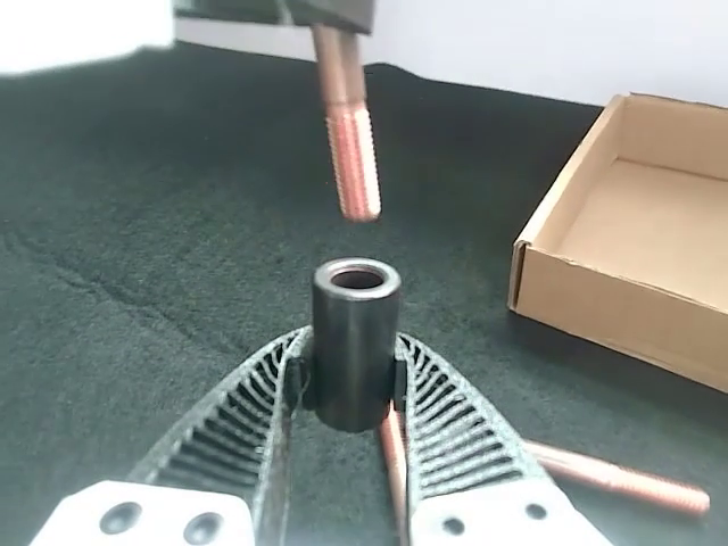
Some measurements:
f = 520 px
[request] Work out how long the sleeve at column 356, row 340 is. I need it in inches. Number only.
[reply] 1.6
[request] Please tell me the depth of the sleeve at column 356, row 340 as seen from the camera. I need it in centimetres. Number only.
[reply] 10.9
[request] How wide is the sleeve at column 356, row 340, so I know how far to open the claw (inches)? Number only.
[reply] 0.7
